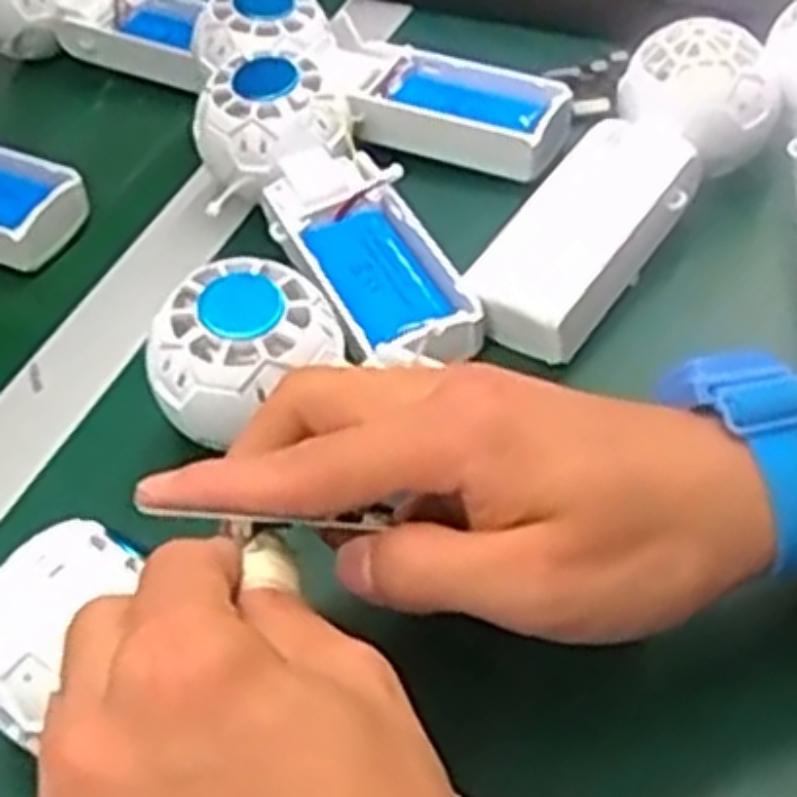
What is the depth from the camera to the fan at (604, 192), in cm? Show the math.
Edges: (757, 39), (488, 337)
True span across the line of sight ~ 15.7 cm
Span in pixels = sqrt((757 - 488)**2 + (337 - 39)**2) = 401 px
Focal length ~ 1260 px
Depth = focal length * true span / span in pixels = 1260 * 15.7 / 401 = 49.3 cm
